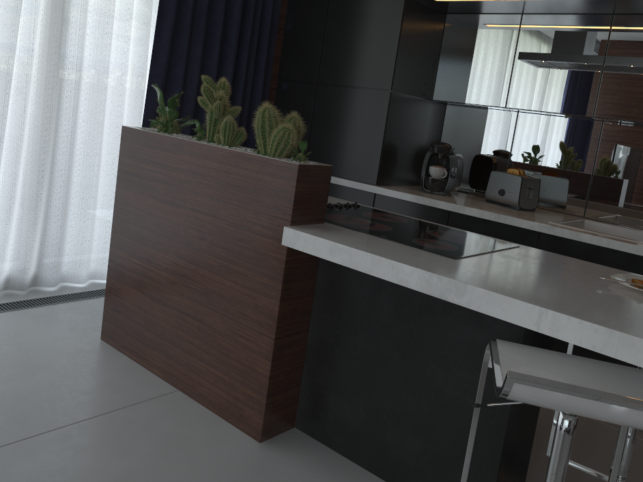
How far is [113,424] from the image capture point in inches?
82.4

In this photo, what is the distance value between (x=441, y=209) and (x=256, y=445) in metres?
1.72

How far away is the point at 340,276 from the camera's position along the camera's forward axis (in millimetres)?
2068

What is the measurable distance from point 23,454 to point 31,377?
51 cm

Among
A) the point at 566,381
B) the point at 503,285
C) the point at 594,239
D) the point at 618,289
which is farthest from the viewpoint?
the point at 594,239

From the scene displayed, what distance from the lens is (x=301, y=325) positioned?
7.01ft

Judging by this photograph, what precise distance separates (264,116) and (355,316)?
2.42 ft

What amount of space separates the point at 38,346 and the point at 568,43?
3.06 meters

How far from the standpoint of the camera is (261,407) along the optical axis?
210 centimetres

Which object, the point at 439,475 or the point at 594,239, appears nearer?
the point at 439,475

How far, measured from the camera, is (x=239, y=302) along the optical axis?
2140 mm

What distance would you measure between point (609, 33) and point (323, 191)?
208 centimetres

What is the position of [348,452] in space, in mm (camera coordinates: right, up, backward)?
(91, -712, -2102)

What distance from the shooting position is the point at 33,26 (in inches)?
112

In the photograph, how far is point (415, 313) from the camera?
1892mm

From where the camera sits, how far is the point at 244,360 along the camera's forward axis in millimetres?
2143

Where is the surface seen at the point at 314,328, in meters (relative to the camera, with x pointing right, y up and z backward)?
(-0.03, -0.31, -2.16)

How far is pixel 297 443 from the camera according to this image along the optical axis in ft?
7.07

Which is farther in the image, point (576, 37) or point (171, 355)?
point (576, 37)

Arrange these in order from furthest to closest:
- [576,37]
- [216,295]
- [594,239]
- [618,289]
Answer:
[576,37] → [594,239] → [216,295] → [618,289]

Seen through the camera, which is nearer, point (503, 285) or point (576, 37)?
point (503, 285)

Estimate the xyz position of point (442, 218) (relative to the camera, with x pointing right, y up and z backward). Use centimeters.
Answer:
(66, 12, -330)

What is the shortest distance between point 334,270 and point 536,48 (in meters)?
2.12
